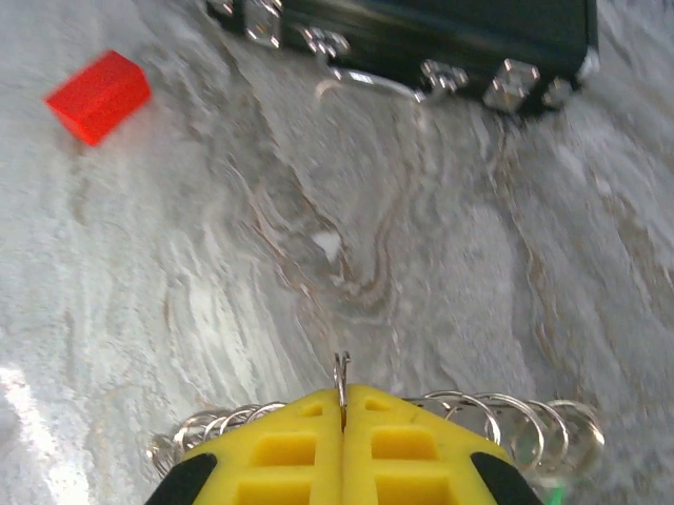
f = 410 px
If a robot asked for the item further left, in the camera's view, chose wrongly, which did it take, the red block at column 99, row 97 or the slim metal handle?
[A] the red block [B] the slim metal handle
[B] the slim metal handle

Measuring sideways from the black box at column 518, row 57, which edge of the frame, left or right, could a ruler reach in the shortest distance?
[A] left [B] right
[B] right

If the black box at column 518, row 57 swapped spots with whatever lies at the centre of the frame, would the centre item head right or left?
[A] left [B] right
[B] right

Which edge of the photo, right or left, is the red block at column 99, row 97 farther from?
[A] left [B] right
[B] right

